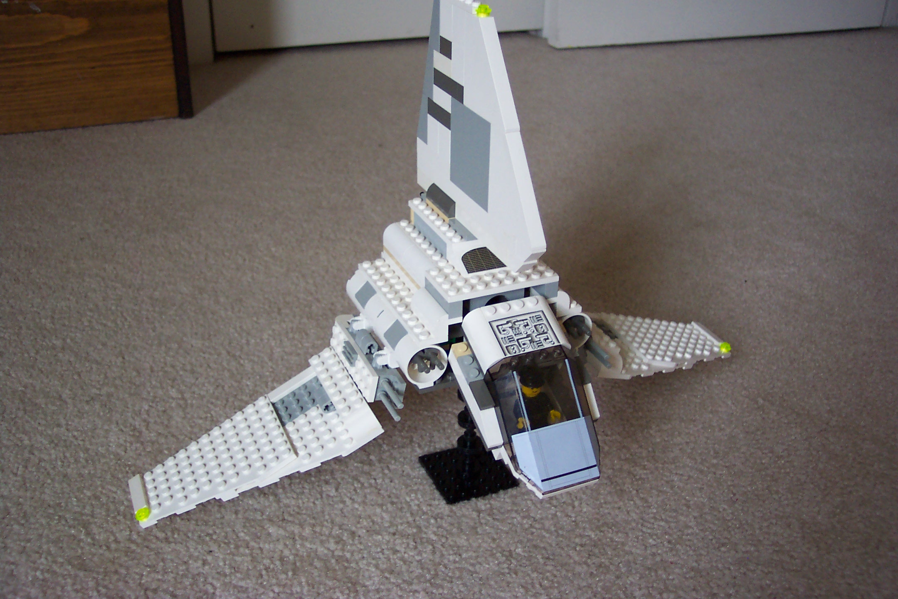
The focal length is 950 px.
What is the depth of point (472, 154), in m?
0.491
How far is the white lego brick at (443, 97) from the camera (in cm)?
51.4
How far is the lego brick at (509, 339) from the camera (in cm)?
48.4
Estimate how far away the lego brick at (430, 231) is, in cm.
53.4
